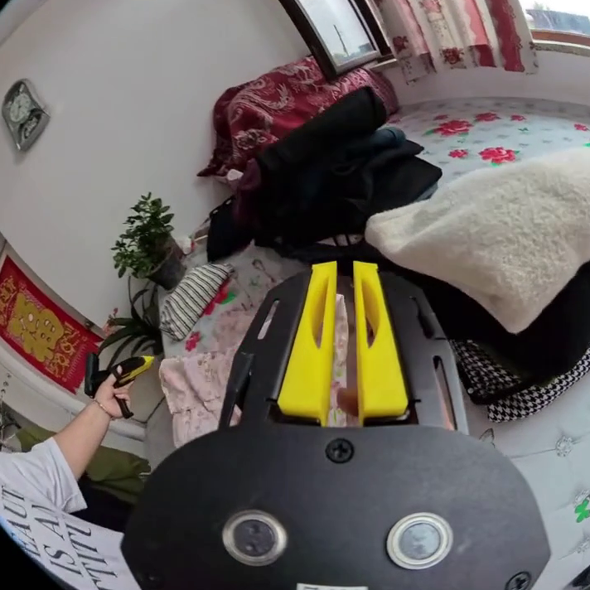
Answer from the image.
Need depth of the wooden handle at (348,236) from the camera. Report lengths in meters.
not in frame
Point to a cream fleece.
(512,221)
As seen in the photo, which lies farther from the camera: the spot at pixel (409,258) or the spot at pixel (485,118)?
the spot at pixel (485,118)
